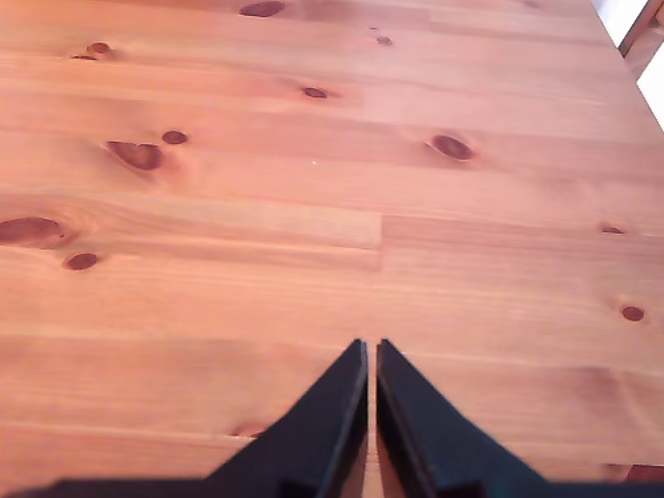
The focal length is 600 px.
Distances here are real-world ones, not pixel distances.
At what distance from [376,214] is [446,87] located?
16.3 centimetres

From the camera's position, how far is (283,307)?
301mm

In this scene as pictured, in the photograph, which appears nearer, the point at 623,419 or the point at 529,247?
the point at 623,419

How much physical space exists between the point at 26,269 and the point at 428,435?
0.275 m

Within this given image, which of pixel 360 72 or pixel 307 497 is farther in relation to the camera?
pixel 360 72

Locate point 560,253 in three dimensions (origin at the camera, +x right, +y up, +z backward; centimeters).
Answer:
(13.2, -0.2, -34.3)

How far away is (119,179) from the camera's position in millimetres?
361

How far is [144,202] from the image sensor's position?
0.348 metres

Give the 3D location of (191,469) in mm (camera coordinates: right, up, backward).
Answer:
(-55, -86, -243)

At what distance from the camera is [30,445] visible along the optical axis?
0.246 metres

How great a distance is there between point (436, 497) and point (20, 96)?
42.6cm

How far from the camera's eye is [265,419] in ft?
0.851

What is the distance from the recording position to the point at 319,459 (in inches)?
3.31

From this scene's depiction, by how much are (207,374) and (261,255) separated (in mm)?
76

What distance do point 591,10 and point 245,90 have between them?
0.378 metres

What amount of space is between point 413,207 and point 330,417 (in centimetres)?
27.4

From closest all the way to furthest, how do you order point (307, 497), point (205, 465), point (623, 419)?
point (307, 497) < point (205, 465) < point (623, 419)

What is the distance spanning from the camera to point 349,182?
1.224 feet

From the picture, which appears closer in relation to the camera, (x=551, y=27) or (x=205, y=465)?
(x=205, y=465)

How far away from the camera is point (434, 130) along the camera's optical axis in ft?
1.380

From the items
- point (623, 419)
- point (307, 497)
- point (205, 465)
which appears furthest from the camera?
point (623, 419)

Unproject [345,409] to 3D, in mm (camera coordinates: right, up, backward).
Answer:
(2, -26, -99)

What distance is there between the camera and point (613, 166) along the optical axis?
15.96 inches
